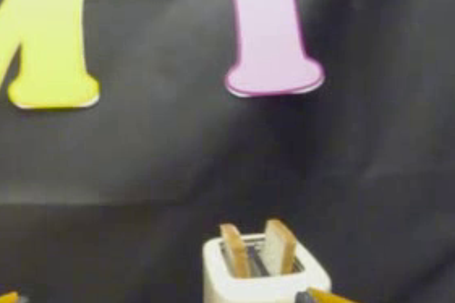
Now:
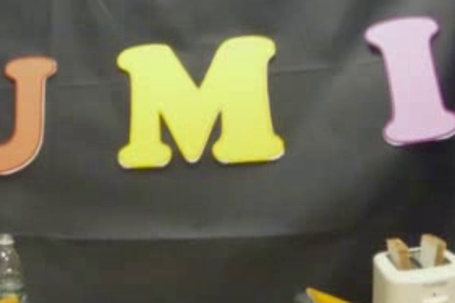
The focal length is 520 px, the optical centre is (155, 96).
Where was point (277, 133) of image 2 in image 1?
[91, 73]
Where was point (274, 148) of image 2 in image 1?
[86, 91]
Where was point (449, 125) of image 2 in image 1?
[308, 76]
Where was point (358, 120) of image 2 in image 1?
[194, 62]
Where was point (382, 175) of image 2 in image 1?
[221, 134]
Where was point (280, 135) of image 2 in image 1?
[95, 75]
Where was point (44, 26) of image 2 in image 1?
out of view
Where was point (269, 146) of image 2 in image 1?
[80, 89]
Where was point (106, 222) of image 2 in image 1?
out of view
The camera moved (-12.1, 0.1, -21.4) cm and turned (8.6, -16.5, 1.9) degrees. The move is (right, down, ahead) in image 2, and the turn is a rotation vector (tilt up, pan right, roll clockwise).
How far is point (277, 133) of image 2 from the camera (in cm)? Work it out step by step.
Match in image 1: (91, 73)
Lens distortion: too large to triangulate
Depth ~ 107.2 cm
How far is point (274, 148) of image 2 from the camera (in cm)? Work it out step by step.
Match in image 1: (86, 91)
Lens distortion: too large to triangulate
Depth ~ 106.6 cm
